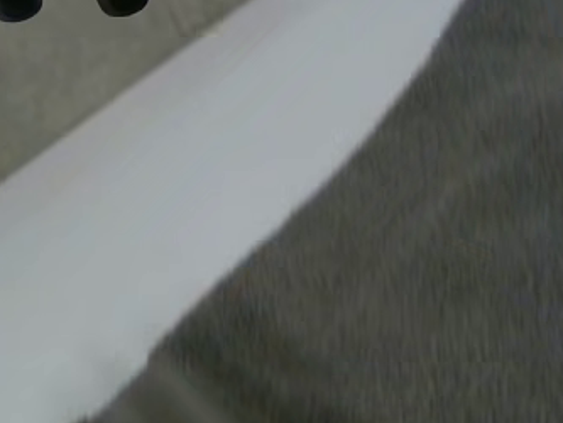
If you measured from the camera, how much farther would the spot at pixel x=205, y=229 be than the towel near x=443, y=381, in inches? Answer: About 8.0 inches.
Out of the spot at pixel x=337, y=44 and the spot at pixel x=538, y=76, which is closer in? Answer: The spot at pixel x=538, y=76.
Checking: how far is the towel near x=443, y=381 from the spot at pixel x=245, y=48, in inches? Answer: About 20.3 inches.
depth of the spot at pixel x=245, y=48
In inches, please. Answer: About 26.5 inches.
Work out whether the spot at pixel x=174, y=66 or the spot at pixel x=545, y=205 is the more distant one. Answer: The spot at pixel x=174, y=66.
